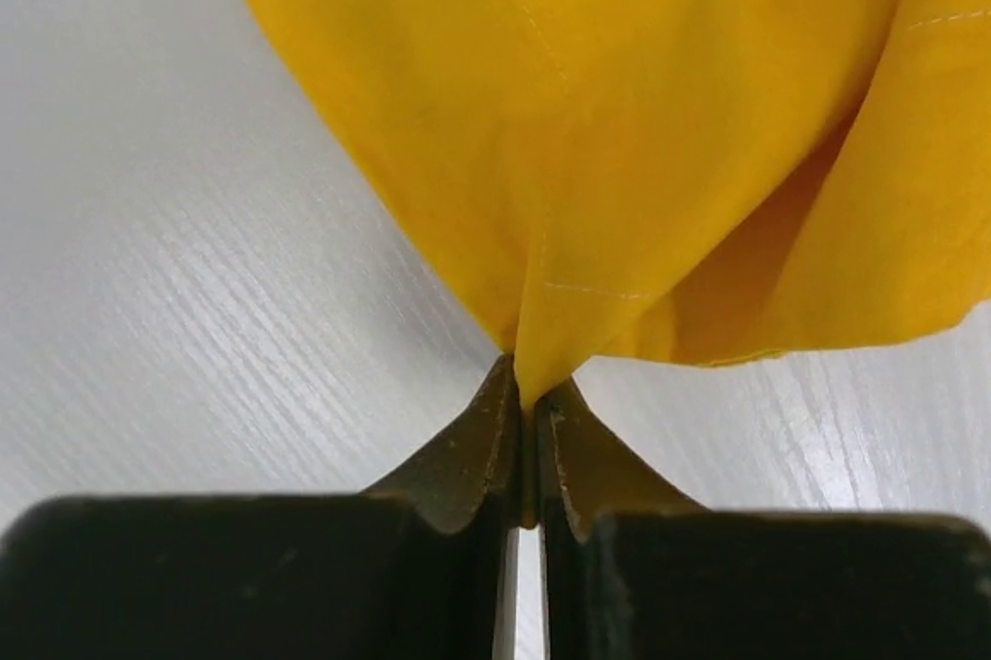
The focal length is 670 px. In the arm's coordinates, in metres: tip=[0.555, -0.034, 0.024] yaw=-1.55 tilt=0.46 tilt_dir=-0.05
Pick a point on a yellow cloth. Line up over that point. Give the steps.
Yellow cloth: at (650, 81)
Spot straight below the gripper: (529, 363)
Error right in the picture ≈ 0.021 m
Error up in the picture ≈ 0.062 m
Picture right, in the arm's axes = (cos(yaw), sin(yaw)) = (cos(-1.55), sin(-1.55)) = (0.021, -1.000)
Picture up, in the arm's axes = (-sin(yaw), cos(yaw)) = (1.000, 0.021)
Move = error right * picture right + error up * picture up = 0.021 * (0.021, -1.000) + 0.062 * (1.000, 0.021) = (0.062, -0.020) m
New position = tip + move = (0.555, -0.034) + (0.062, -0.020) = (0.617, -0.054) m
Distance to move = sqrt(0.062^2 + (-0.020)^2) = 0.065 m
Lined up before moving (within 0.02 m)? 0.065 >= 0.02, so no
